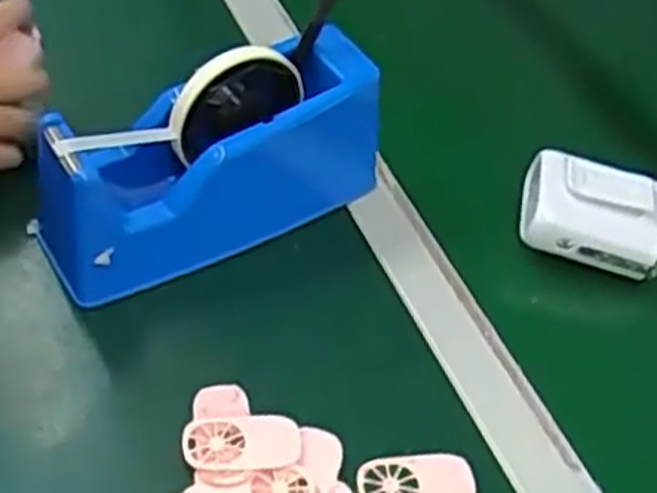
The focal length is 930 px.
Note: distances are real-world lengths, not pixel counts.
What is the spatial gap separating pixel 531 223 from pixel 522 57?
657mm

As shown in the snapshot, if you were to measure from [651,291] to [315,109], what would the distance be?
249mm

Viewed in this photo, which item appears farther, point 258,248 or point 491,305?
point 491,305

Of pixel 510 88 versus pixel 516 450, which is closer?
pixel 516 450

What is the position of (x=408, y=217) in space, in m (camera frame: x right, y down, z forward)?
(0.050, -0.019, 0.595)

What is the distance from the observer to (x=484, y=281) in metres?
0.665

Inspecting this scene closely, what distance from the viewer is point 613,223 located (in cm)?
56.0

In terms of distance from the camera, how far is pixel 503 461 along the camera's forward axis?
503 mm

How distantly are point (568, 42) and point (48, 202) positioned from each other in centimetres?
81.1

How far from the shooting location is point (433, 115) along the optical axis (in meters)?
1.259

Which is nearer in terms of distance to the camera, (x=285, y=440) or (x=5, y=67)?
(x=285, y=440)

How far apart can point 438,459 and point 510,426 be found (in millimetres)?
51

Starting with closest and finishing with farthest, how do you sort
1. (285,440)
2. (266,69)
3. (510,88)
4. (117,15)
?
1. (285,440)
2. (266,69)
3. (117,15)
4. (510,88)

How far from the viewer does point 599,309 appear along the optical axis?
614 millimetres

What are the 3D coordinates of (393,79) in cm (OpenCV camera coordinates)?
(8.6, -22.1, 122.9)

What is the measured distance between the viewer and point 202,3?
862mm

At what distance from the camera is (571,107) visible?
3.971ft

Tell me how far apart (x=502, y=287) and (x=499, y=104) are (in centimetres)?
63.2

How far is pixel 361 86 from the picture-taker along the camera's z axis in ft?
1.762

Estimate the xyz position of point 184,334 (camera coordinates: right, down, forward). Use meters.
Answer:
(-0.082, 0.050, 0.529)

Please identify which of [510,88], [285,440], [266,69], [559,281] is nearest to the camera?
[285,440]

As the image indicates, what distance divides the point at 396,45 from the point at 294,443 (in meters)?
0.804

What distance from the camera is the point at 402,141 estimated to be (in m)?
1.292
